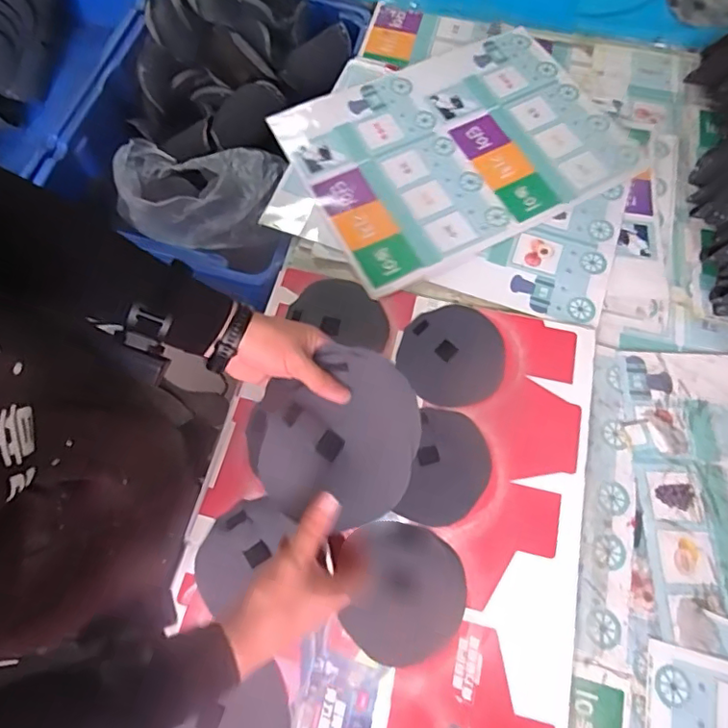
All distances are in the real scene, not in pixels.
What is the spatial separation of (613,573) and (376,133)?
2.467ft

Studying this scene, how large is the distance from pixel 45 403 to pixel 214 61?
86.7cm

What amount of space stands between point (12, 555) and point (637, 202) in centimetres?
92.4

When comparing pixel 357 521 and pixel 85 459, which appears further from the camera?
pixel 357 521

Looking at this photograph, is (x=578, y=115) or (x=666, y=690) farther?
(x=578, y=115)

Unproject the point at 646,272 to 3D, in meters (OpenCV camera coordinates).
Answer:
(0.438, -0.144, 0.820)

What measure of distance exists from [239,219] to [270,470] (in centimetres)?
52.7

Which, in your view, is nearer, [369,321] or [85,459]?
[85,459]

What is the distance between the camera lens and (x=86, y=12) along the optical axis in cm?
128.9

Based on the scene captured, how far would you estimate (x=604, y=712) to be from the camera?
0.635m

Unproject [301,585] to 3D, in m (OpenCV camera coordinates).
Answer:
(-0.052, 0.183, 0.473)

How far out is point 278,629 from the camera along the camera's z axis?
463 mm

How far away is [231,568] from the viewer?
671 millimetres

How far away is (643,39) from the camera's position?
1019mm

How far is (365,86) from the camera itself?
0.939m

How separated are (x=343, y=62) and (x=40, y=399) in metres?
0.871

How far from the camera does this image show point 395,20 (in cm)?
102.9

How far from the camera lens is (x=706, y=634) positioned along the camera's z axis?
25.96 inches

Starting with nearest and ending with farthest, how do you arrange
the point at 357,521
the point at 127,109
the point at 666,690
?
the point at 357,521 < the point at 666,690 < the point at 127,109

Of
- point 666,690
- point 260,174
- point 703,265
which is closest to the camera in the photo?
point 666,690

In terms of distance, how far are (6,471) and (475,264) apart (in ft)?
2.141

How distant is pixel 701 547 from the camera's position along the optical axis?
692 mm

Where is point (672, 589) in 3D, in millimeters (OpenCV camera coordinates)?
(375, 270, 675)
